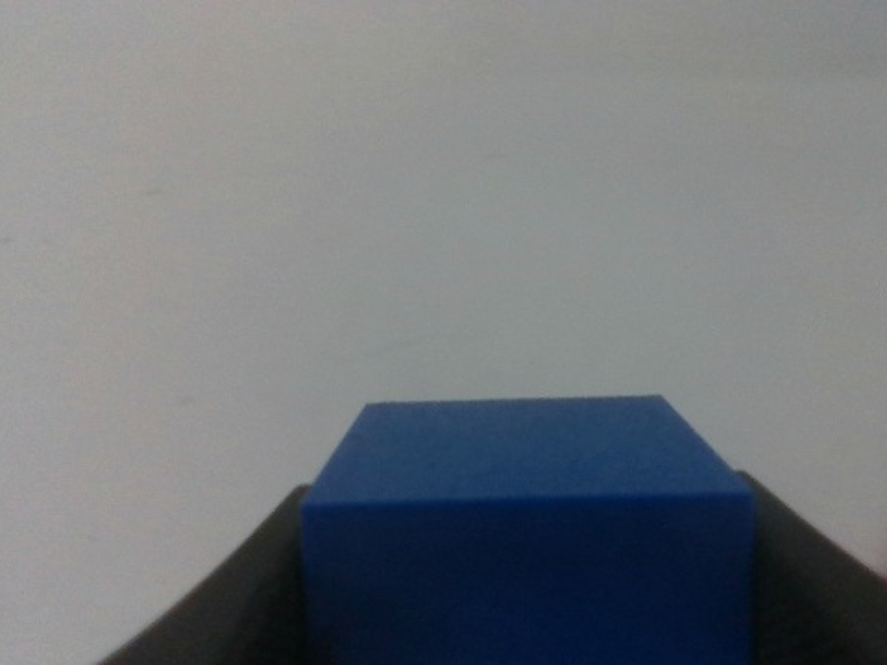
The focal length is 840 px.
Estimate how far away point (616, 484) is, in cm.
10.4
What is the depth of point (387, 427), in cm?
14.2
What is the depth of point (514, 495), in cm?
10.0
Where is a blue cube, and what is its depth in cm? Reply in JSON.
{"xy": [531, 525], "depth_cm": 10.0}
